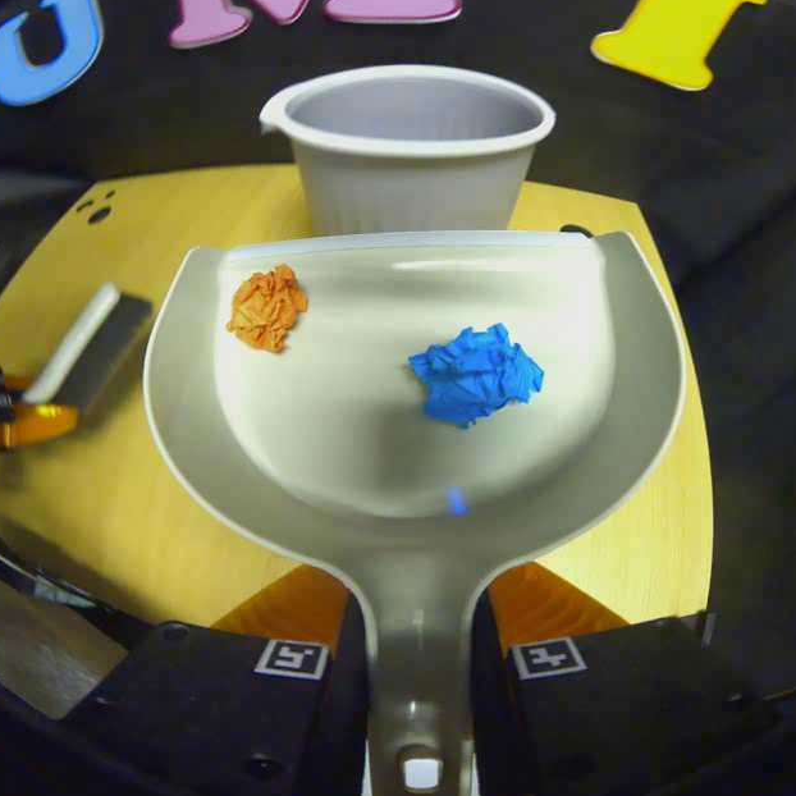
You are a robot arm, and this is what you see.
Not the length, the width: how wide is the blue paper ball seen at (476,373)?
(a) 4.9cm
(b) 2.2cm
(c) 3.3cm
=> a
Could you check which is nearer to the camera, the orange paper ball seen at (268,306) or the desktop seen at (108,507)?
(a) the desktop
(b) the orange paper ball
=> b
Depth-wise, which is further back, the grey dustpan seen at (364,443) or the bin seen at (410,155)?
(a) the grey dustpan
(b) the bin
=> b
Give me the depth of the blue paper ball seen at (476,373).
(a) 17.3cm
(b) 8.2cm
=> a
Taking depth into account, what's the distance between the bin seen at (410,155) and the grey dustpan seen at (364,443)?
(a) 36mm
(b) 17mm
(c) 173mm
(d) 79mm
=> c
